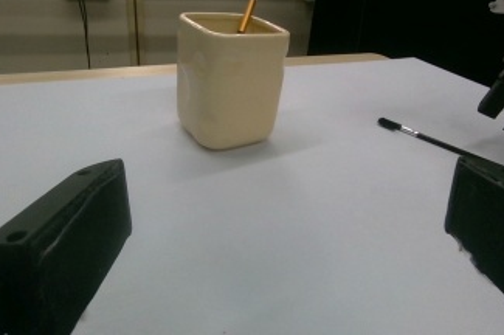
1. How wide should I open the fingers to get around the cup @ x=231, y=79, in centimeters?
10 cm
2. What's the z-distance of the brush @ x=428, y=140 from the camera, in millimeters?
391 mm
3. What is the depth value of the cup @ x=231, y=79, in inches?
11 in
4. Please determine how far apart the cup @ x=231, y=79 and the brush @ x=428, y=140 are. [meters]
0.25 m
